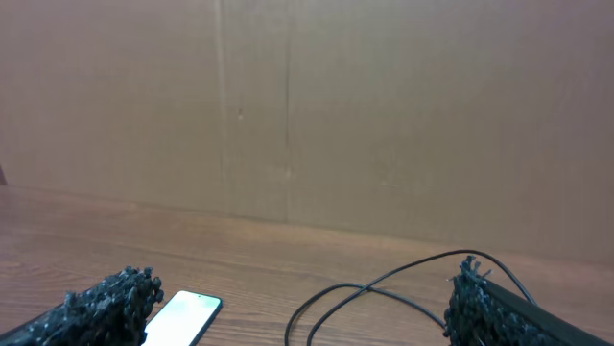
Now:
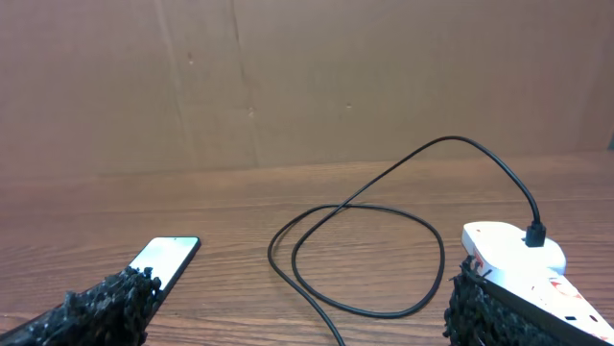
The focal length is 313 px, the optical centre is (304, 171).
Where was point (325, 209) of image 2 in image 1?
[347, 288]
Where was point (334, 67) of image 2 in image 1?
[375, 144]
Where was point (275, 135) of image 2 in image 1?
[308, 196]
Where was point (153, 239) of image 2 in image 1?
[179, 292]
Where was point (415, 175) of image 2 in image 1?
[442, 264]
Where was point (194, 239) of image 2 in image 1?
[216, 301]
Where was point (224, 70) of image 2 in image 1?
[269, 130]
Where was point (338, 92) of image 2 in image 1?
[375, 168]
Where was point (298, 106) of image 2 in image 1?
[335, 173]
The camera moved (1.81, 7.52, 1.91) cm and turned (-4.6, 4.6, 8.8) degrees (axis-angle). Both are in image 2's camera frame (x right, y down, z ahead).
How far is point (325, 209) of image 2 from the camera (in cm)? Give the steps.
Same point in image 1: (347, 288)
Lens distortion: small
With the camera's turn undone = (347, 288) rotated by (4.6, -4.6, -8.8) degrees = (336, 254)
Shift in y = 254 - 209 = 45 px
Pixels from centre = 254 - 171 = 83 px
Depth = (focal length × move down - pixels from centre × move ahead) / shift = (313 × 7.52 - 83 × 1.91) / 45 = (2353.76 - 158.53) / 45 = 2195.23 / 45 = 48.8 cm
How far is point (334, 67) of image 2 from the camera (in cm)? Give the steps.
Same point in image 1: (375, 144)
Lens distortion: small
With the camera's turn undone = (375, 144) rotated by (4.6, -4.6, -8.8) degrees = (343, 110)
Shift in y = 110 - 67 = 43 px
Pixels from centre = 110 - 171 = -61 px
Depth = (focal length × move down - pixels from centre × move ahead) / shift = (313 × 7.52 - (-61) × 1.91) / 43 = (2353.76 - (-116.51)) / 43 = 2470.27 / 43 = 57.4 cm
